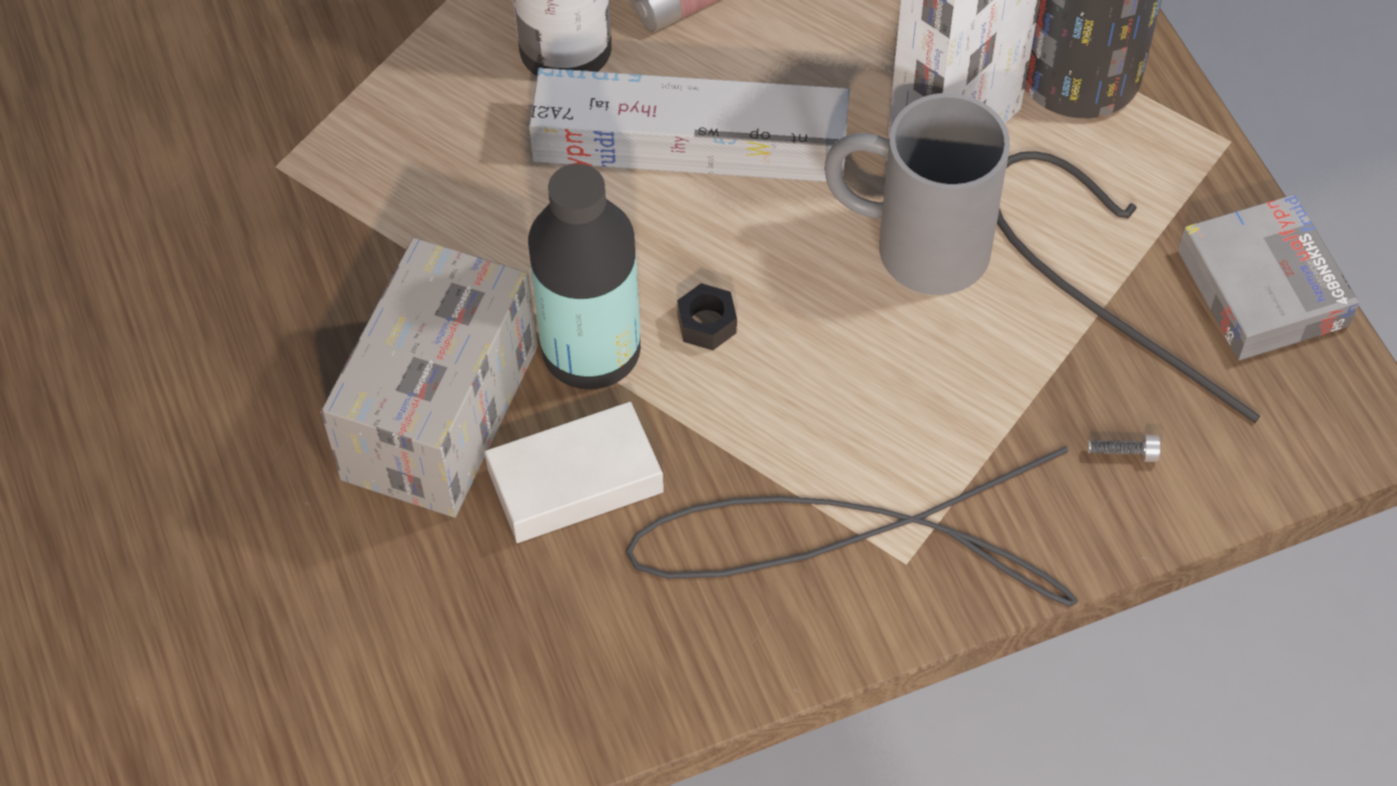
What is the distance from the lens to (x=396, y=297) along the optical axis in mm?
1269

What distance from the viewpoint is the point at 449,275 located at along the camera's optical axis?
4.189 feet

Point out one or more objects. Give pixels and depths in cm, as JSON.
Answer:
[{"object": "bolt", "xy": [1127, 447], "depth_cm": 129.2}]

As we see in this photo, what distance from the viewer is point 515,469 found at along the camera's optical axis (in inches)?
50.18

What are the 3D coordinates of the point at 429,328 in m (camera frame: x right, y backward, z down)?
(-0.147, -1.259, -0.035)

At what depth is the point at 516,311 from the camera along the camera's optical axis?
1278 mm

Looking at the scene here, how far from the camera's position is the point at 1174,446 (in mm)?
1305

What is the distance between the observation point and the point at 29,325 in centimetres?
135.5

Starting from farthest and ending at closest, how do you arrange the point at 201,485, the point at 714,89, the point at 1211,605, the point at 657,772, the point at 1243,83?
1. the point at 1243,83
2. the point at 1211,605
3. the point at 714,89
4. the point at 201,485
5. the point at 657,772

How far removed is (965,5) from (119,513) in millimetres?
546

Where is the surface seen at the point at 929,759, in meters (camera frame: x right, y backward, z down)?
(0.215, -2.152, 0.342)

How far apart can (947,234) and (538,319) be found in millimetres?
236

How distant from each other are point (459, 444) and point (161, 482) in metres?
0.181

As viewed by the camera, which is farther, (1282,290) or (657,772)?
(1282,290)

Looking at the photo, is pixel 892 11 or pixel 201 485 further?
pixel 892 11

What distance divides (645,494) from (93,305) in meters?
0.352

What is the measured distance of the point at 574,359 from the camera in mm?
1302

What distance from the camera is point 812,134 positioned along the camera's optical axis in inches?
54.17
